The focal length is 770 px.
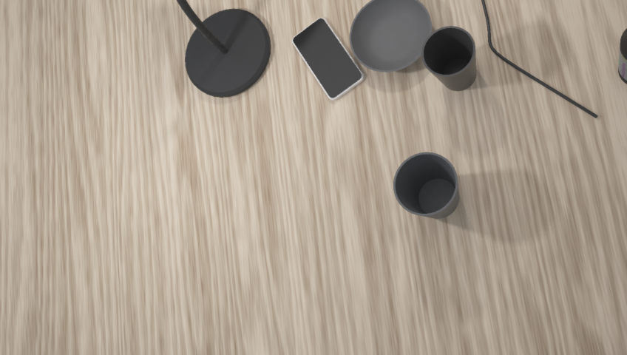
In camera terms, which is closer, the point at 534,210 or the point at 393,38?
the point at 534,210

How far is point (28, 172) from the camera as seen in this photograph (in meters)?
1.443

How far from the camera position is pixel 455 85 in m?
1.161

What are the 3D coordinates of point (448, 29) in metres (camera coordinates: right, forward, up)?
(0.197, 1.130, 0.215)

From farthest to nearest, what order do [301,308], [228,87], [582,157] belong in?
[228,87] > [301,308] > [582,157]

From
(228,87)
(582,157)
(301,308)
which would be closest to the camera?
(582,157)

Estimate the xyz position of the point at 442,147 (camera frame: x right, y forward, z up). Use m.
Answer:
(0.198, 1.187, 0.046)

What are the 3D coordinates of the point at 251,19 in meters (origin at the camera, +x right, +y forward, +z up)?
(-0.106, 1.334, 0.272)

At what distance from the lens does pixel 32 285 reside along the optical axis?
1.382m

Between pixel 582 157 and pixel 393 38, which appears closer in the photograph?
pixel 582 157

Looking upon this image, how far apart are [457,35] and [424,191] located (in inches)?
9.38

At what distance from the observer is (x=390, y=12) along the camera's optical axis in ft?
4.133

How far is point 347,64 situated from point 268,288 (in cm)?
38.4

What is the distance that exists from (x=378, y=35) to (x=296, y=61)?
147mm

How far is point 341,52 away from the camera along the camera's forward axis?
4.176 ft

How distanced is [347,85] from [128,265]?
0.483 meters

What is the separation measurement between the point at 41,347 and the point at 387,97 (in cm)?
73.6

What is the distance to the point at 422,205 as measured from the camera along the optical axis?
3.847 feet

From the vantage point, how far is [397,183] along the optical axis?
110.3 cm

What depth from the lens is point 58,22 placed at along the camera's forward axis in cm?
150.2

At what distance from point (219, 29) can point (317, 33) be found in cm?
18.1

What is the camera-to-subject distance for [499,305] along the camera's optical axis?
110.6cm

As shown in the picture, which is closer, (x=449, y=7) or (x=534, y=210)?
(x=534, y=210)
